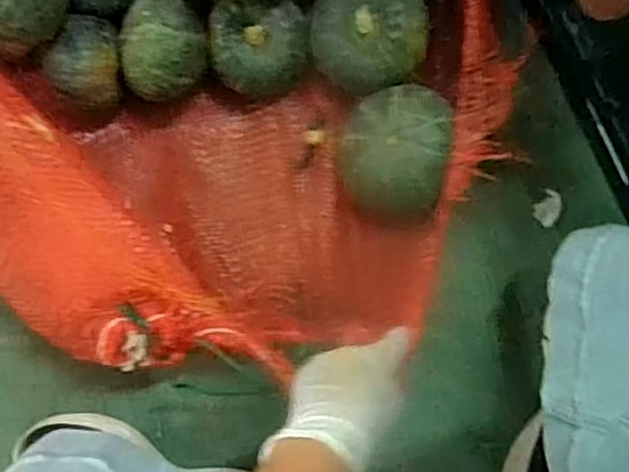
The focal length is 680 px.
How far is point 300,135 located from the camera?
638mm

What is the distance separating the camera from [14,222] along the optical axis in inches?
22.29

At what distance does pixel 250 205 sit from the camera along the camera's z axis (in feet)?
2.093

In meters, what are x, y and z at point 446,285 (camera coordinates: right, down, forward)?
(0.134, 0.050, 0.696)

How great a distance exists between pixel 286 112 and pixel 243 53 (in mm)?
76

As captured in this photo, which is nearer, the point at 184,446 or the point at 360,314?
the point at 360,314

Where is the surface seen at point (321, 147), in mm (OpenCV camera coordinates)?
(7, -82, 631)

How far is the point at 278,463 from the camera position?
44.9 cm

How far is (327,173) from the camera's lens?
0.629 metres

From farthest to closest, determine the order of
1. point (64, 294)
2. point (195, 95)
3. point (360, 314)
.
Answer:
point (195, 95), point (360, 314), point (64, 294)

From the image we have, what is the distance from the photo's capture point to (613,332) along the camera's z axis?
0.499m

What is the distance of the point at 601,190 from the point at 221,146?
0.372 metres

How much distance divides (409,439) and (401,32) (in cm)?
40.2

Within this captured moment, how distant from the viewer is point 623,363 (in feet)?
1.607

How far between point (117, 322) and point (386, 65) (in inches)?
12.26

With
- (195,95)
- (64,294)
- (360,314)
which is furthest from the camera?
(195,95)

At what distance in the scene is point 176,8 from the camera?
57.3 centimetres

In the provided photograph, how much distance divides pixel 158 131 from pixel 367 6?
237mm

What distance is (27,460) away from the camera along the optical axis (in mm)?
543

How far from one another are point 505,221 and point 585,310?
0.511 feet

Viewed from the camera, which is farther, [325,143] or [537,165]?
[537,165]

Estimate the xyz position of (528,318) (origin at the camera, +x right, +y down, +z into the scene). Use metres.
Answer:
(0.209, 0.081, 0.669)

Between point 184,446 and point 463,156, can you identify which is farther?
point 184,446
